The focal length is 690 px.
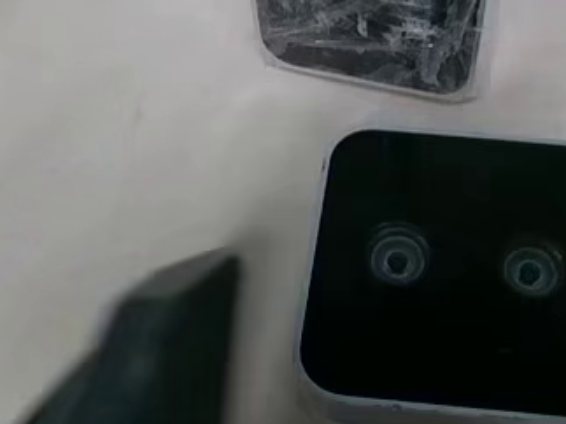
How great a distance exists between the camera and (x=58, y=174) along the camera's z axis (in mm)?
132

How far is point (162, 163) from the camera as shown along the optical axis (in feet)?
0.431

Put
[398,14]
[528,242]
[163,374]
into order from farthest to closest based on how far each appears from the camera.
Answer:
1. [398,14]
2. [528,242]
3. [163,374]

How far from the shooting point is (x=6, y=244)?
0.125 m

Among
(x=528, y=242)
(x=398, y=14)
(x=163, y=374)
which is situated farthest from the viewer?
(x=398, y=14)

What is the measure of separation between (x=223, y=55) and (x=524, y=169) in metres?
0.071

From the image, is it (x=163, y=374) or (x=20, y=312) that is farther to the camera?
(x=20, y=312)

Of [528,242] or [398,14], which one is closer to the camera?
[528,242]

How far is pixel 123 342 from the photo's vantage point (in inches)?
2.89

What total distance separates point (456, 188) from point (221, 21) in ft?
0.243

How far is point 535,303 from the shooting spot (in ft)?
0.291

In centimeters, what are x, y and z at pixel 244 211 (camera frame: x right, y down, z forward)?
(-0.6, 0.0, 12.4)

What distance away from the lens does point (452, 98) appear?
5.09 inches

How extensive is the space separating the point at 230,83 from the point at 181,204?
0.098 ft

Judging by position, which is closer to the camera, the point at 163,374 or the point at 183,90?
the point at 163,374

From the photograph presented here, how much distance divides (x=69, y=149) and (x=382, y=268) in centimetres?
7.0

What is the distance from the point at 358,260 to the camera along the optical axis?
9.5 centimetres

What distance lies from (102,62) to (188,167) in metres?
0.033

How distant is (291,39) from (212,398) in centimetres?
7.2

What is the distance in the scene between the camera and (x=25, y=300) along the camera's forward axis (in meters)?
0.119

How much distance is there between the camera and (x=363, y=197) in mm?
100

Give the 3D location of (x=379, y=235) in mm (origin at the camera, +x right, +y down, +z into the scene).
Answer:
(14, 3, 96)

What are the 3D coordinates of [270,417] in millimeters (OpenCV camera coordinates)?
(-2, 30, 102)
